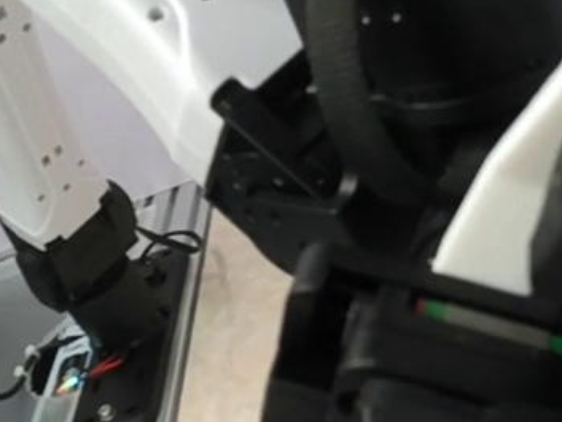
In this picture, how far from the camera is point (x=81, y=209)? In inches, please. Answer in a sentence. In this image, the depth of point (x=81, y=209) is roughly 21.0 in.
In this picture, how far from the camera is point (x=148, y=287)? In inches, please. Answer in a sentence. In this image, the depth of point (x=148, y=287) is roughly 24.6 in.
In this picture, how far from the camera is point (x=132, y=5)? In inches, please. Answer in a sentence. In this image, the depth of point (x=132, y=5) is roughly 10.2 in.
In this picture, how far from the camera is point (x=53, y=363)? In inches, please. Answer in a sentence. In this image, the depth of point (x=53, y=363) is roughly 26.1 in.
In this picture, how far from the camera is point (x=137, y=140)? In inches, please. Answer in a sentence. In this image, the depth of point (x=137, y=140) is roughly 31.5 in.
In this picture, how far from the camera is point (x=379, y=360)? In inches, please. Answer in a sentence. In this image, the depth of point (x=379, y=360) is roughly 5.0 in.
